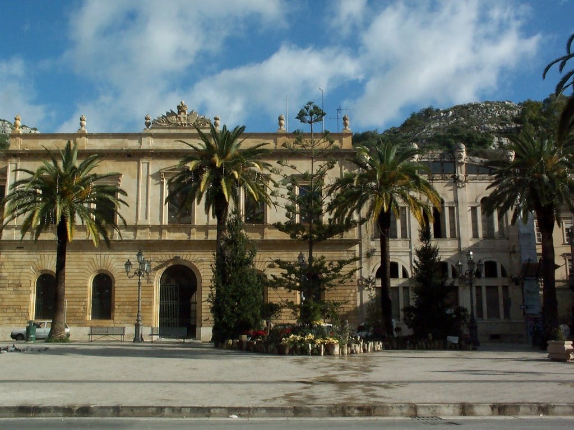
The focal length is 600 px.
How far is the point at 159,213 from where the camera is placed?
133 ft

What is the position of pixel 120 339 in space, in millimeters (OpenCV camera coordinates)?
(-10626, 7974, 38281)

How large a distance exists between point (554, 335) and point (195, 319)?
22.4 m

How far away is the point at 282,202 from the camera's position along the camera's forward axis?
4062cm

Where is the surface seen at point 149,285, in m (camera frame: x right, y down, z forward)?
(-9.01, 4.66, 39.38)

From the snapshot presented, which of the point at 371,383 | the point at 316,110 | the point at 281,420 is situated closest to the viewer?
the point at 281,420

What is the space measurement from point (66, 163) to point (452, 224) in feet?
85.4

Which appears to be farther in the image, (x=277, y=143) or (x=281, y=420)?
(x=277, y=143)

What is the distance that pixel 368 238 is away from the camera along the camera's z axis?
42000mm

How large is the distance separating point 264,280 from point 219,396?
1715 cm

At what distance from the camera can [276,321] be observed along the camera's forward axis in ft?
130

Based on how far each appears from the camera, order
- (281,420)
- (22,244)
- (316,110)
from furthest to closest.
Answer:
(22,244) > (316,110) > (281,420)

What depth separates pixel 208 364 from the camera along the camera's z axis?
19.4m

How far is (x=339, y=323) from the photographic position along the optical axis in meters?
28.2

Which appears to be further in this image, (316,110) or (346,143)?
(346,143)

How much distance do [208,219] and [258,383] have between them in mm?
26033

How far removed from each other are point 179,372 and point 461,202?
30532 millimetres

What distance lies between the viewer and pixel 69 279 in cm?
3956

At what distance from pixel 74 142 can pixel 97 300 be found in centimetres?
1054

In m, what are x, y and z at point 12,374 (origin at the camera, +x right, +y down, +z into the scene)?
(-7.38, 4.30, 16.08)

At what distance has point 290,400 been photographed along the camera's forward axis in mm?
11633

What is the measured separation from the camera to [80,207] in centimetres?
3180

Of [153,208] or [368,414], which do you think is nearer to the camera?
[368,414]
